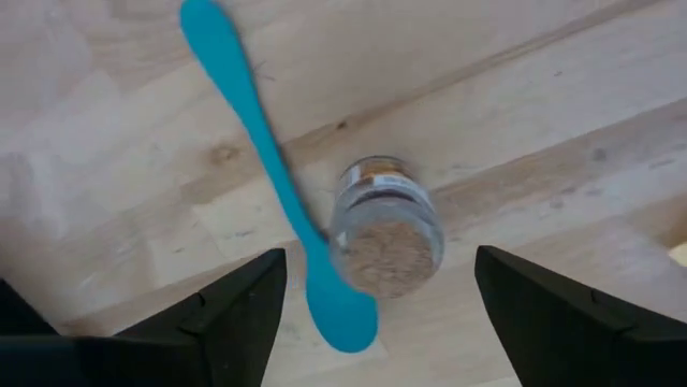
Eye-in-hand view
Query: Farther one, point <601, 302> or point <437, 47>? Use a full sentence.
Result: Of the two, point <601, 302> and point <437, 47>, the farther is point <437, 47>.
Query: Which of point <86, 188> or point <297, 362> is the shorter distance from the camera? Use a full sentence.
Result: Between point <86, 188> and point <297, 362>, the one closer to the camera is point <86, 188>.
Query: Could you tell me how far apart point <311, 31> and point <297, 362> really are (cm)? Use a full sentence.
Result: Going straight from point <311, 31> to point <297, 362> covers 18.9 centimeters.
Query: Which is the closer of the two, point <311, 31> or point <127, 209>? Use a full sentence.
Result: Out of point <311, 31> and point <127, 209>, closest to the camera is point <311, 31>.
Query: If I'm looking through this camera, how far away is point <29, 275> (cm)? Use a full sentence.
Result: The estimated depth of point <29, 275> from the camera is 19.9 centimeters.
Query: Distance, point <29, 275> to point <437, 47> (cm)? Use a full sentence.
Result: The direct distance between point <29, 275> and point <437, 47> works out to 25.1 centimeters.
